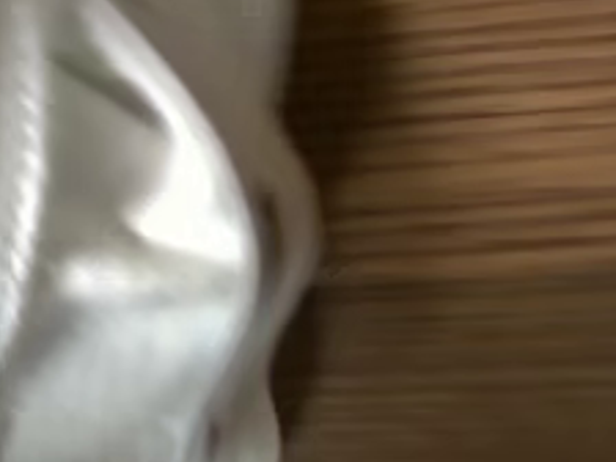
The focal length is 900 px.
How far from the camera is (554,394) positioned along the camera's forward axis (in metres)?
0.130

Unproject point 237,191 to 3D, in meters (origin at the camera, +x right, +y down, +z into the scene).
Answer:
(-0.007, -0.004, 0.085)

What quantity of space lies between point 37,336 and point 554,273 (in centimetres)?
7.1

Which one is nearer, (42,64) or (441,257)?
(42,64)

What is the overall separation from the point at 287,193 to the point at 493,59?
34mm

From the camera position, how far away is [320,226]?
0.120 meters

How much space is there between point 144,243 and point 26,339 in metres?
0.015

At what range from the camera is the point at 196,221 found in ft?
0.281

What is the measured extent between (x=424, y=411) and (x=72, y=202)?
0.223 feet

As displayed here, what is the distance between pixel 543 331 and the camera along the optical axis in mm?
126

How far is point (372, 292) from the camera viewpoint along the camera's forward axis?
12.5cm

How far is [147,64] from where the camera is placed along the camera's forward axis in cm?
8.1

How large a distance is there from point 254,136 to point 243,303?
0.017m

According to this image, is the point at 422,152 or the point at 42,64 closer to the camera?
the point at 42,64

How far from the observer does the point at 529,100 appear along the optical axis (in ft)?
0.379

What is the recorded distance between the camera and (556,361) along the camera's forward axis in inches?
5.03

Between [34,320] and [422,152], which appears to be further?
[422,152]

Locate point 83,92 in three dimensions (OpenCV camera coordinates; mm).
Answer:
(-21, -13, 80)

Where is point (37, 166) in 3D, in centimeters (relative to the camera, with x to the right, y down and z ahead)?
(-2.5, -0.6, 7.9)

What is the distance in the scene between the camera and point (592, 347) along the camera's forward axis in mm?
127
